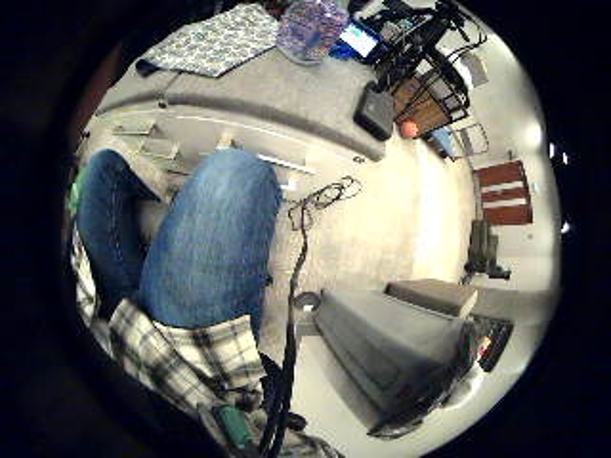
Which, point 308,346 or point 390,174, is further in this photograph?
point 390,174

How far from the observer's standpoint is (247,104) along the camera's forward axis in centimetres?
14.3

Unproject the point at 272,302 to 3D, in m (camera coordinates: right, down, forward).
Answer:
(-0.185, 0.400, 0.631)

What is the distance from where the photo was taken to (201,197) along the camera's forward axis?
0.434 ft

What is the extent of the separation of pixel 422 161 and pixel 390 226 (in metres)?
0.803

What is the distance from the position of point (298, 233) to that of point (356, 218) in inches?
13.27

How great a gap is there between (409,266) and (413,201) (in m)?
0.486

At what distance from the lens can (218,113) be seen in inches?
5.97

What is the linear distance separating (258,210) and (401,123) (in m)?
1.390

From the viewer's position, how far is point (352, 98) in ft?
0.632

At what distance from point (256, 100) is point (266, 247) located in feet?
0.656

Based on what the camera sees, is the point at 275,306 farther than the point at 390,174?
No

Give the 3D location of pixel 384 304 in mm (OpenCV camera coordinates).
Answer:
(336, 377, 544)

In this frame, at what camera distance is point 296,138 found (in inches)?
8.34

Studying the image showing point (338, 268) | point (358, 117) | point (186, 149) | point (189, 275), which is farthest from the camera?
point (338, 268)

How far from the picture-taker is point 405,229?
89.3cm

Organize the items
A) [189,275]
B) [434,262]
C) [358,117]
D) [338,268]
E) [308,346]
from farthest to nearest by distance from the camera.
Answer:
[434,262] > [338,268] > [308,346] > [358,117] > [189,275]

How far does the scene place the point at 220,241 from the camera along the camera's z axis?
133 millimetres

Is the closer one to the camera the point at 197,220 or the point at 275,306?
the point at 197,220

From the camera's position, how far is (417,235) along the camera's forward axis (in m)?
0.928

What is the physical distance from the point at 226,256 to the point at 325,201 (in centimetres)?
64.4

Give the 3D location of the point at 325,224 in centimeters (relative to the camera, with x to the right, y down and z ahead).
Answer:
(8.0, 1.8, 74.1)

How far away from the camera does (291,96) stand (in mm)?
164
